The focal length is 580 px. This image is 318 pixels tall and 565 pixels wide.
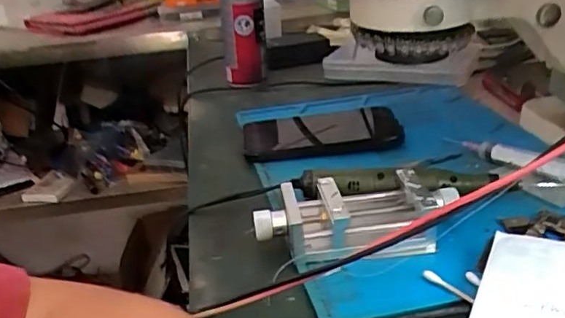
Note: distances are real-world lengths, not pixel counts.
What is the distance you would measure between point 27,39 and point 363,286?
0.788m

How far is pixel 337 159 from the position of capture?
50.2cm

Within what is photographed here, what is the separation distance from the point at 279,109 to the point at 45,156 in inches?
28.16

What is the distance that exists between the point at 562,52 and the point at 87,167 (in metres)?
0.837

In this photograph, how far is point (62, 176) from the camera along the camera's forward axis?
3.337 ft

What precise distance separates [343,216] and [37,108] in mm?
1077

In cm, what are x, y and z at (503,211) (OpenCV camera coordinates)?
(16.0, 3.8, 42.1)

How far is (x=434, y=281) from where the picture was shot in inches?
13.88

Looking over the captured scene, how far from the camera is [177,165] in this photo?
3.253ft

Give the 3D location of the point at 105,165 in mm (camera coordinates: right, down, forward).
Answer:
(-321, 13, 1044)

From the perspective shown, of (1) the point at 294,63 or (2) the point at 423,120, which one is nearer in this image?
(2) the point at 423,120

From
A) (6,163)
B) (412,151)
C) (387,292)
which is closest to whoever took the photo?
(387,292)

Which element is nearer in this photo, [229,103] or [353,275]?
[353,275]

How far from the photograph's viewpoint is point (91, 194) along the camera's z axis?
39.60 inches

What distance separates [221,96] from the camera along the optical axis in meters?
0.701

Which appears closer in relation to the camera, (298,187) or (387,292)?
(387,292)

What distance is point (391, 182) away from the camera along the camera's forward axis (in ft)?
1.409

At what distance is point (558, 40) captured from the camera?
0.403 meters

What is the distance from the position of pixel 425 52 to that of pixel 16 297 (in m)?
0.291

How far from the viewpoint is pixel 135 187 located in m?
1.012

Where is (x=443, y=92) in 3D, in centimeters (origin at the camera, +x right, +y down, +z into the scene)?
(17.6, -7.2, 64.1)

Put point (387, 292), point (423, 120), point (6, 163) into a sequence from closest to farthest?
1. point (387, 292)
2. point (423, 120)
3. point (6, 163)

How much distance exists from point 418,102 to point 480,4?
10.01 inches
